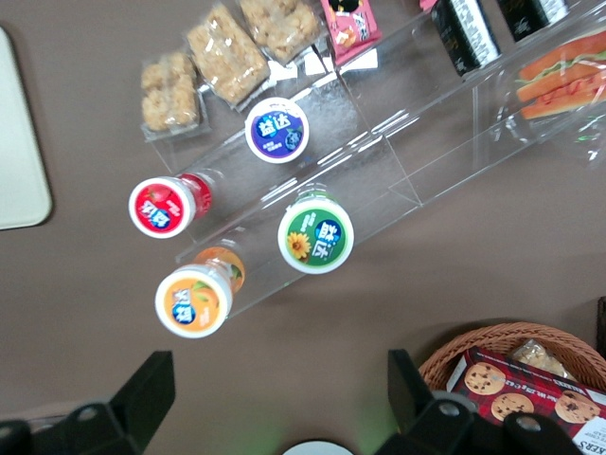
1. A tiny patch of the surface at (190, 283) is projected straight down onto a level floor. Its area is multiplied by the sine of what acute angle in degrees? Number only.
86
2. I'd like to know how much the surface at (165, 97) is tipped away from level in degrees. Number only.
24
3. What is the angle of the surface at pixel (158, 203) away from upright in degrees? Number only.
88
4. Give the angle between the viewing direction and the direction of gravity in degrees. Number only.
11
